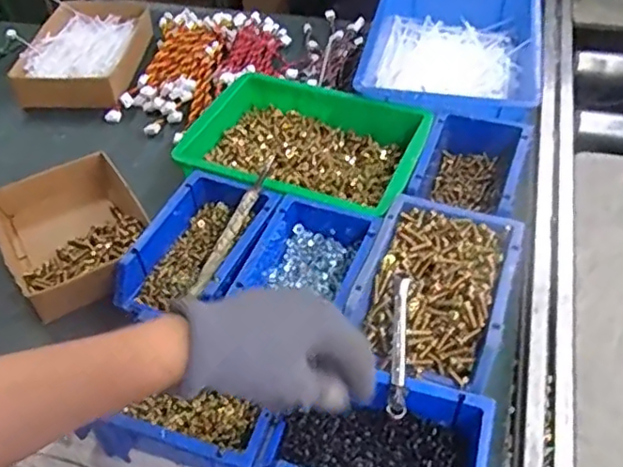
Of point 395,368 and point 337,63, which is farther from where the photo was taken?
point 337,63

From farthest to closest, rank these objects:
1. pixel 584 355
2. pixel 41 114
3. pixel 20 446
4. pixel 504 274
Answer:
1. pixel 41 114
2. pixel 584 355
3. pixel 504 274
4. pixel 20 446

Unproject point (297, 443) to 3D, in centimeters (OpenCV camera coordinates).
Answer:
(-1.1, 15.9, 45.1)

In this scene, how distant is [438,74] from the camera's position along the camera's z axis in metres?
0.794

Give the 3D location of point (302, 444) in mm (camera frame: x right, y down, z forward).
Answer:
(-7, 160, 450)

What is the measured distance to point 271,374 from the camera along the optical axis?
1.139 ft

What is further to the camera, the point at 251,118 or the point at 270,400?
the point at 251,118

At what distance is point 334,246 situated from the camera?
588 millimetres

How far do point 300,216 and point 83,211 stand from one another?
0.256m

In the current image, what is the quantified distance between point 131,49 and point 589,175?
0.630 m

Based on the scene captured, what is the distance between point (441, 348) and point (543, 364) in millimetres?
133

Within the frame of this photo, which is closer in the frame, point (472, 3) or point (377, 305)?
point (377, 305)

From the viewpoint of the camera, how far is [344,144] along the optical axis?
28.24 inches

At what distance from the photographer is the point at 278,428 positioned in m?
0.458

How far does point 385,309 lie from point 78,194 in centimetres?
39.5

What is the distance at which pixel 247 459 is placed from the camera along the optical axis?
0.409 meters

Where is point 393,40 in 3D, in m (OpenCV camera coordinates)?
(0.115, -0.270, 0.856)

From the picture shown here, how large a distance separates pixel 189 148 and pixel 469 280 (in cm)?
32.8

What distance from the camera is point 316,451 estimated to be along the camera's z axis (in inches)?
17.55

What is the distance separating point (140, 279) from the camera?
0.555 meters

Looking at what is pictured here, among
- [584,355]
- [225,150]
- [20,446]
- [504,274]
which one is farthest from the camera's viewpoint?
[225,150]

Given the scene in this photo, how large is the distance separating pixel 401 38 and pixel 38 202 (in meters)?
0.534

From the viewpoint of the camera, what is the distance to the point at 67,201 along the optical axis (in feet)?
2.255
